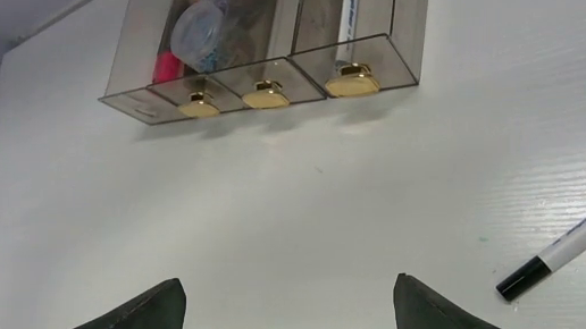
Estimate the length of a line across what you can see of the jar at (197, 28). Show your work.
True span ≈ 6.3 cm
Endpoints: (189, 64), (205, 0)
Span in the image = √((205 − 189)² + (64 − 0)²) = 66 px
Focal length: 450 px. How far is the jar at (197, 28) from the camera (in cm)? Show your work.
Distance from the camera = focal length × true span ÷ span in the image = 450 × 6.3 ÷ 66 = 43.0 cm
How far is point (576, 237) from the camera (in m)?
0.252
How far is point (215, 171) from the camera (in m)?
0.433
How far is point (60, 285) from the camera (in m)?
0.532
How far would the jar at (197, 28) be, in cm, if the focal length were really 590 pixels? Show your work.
Distance from the camera = focal length × true span ÷ span in the image = 590 × 6.3 ÷ 66 = 56.3 cm
